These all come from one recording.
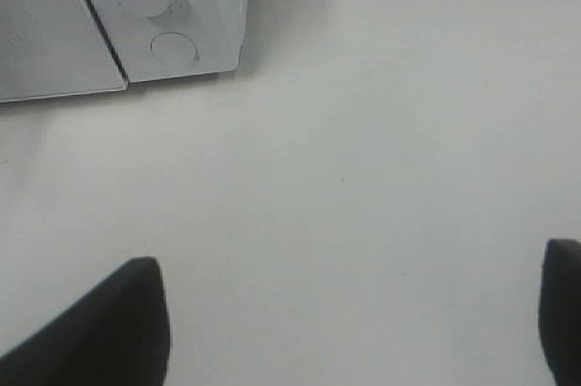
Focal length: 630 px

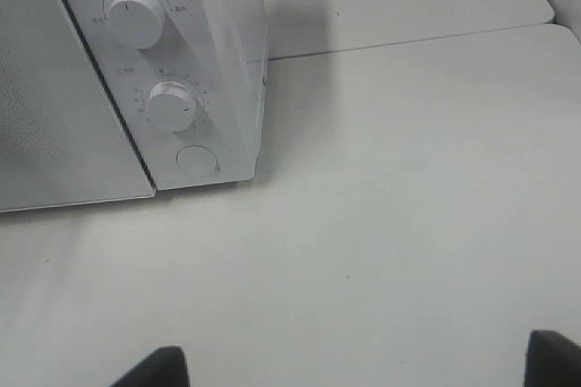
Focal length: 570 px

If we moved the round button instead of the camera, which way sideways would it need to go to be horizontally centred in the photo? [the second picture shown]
right
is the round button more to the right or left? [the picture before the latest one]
left
